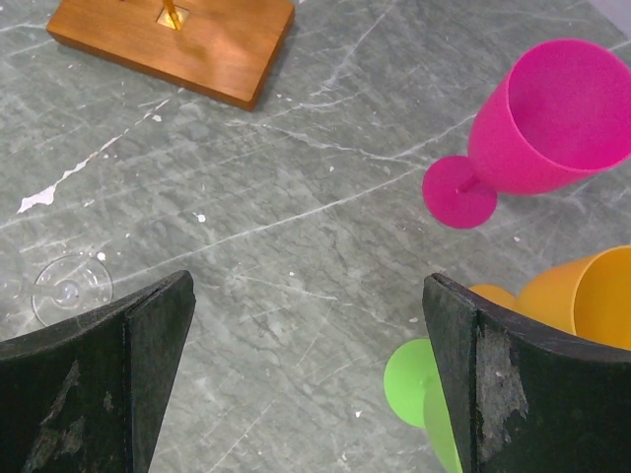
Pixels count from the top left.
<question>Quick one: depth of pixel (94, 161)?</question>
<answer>~36.4 cm</answer>
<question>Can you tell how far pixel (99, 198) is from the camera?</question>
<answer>~35.7 cm</answer>
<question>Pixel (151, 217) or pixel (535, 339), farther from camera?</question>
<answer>pixel (151, 217)</answer>
